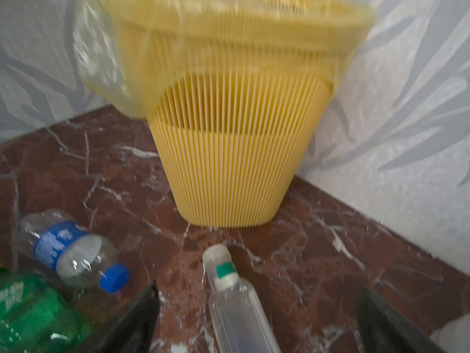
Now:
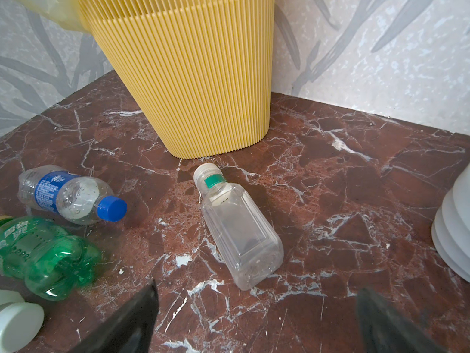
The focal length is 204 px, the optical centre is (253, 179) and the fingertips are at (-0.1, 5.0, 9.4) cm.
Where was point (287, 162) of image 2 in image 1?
[291, 252]
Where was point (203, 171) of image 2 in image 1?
[215, 256]
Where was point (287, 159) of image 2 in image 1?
[291, 249]
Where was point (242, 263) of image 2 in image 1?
out of view
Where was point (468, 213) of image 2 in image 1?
out of view
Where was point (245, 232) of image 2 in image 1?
[252, 346]
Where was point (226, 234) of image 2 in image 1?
[237, 351]
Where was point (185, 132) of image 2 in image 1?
[202, 201]
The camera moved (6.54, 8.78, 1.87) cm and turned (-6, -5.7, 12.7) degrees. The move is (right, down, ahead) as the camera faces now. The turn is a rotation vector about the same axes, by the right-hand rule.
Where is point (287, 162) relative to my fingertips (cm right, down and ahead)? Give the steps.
Same point in image 1: (291, 252)
Lens distortion: small, but non-square pixels can throw off triangulation
Estimated depth ≈ 33.4 cm
Right of the camera ≈ 5.5 cm
Down from the camera ≈ -2.6 cm
From the fingertips = (right, down, depth) − fingertips = (5.5, -2.6, 33.4) − (-0.1, 5.0, 9.4) = (5.6, -7.6, 24.0) cm
Would the fingertips close on that exact spot? no
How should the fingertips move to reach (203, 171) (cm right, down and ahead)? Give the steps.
Same point in image 1: (215, 256)
Lens distortion: small, but non-square pixels can throw off triangulation
Estimated depth ≈ 28.5 cm
Right of the camera = (x − centre x) × depth / focal length = (203 − 253) × 28.5 / 204 = -7.0 cm
Down from the camera = (y − centre y) × depth / focal length = (171 − 179) × 28.5 / 204 = -1.1 cm
From the fingertips = (right, down, depth) − fingertips = (-7.0, -1.1, 28.5) − (-0.1, 5.0, 9.4) = (-6.9, -6.1, 19.1) cm
Would the fingertips close on that exact spot? no
